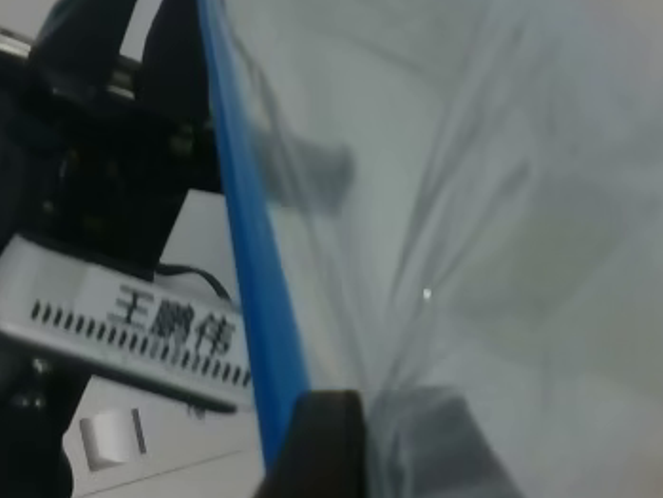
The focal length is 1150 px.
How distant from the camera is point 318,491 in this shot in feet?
0.313

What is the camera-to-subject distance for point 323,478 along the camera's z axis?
97 millimetres

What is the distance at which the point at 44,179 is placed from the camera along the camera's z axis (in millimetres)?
304

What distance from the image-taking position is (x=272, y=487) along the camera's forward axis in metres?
0.096

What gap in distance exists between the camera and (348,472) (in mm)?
100

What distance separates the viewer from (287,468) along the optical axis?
0.098 metres

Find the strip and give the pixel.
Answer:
(242,236)

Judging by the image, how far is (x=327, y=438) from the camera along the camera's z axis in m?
0.104
